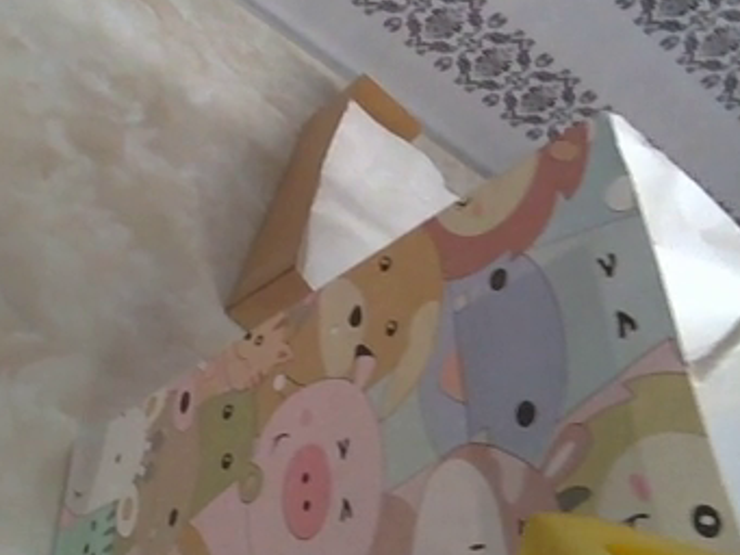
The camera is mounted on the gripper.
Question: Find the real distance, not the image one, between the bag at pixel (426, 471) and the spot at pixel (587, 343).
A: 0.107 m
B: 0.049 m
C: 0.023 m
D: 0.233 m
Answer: B

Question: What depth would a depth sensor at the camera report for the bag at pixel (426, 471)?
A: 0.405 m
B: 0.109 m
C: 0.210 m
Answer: C

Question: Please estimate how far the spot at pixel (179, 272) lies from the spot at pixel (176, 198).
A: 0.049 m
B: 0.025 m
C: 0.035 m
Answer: A

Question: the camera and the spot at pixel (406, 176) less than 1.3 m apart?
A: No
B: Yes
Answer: B

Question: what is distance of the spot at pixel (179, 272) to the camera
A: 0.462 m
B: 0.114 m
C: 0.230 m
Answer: A

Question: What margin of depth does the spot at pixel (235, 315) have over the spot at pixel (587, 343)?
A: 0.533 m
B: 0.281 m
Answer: B

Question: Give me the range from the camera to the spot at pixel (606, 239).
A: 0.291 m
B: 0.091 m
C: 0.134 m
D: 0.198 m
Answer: D

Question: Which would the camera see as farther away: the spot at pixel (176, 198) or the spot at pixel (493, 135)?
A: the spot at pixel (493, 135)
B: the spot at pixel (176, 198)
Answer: A

